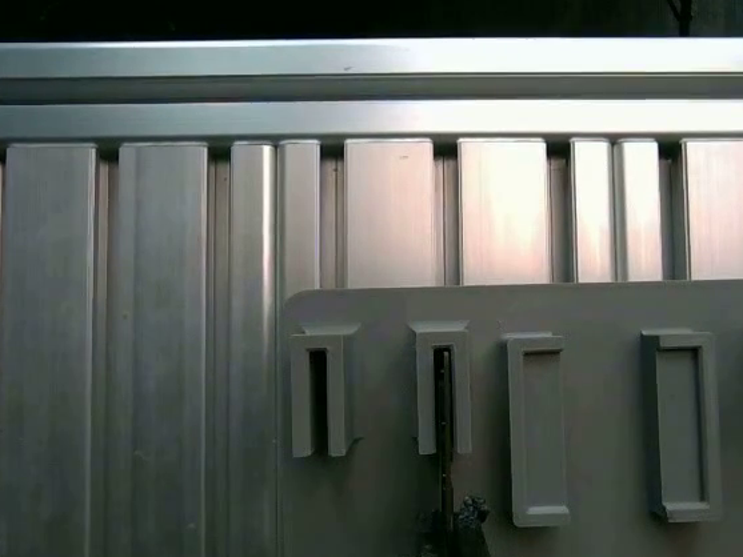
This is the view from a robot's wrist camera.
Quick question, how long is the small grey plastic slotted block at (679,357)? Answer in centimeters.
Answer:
5.9
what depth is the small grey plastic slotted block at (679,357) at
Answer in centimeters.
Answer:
16.7
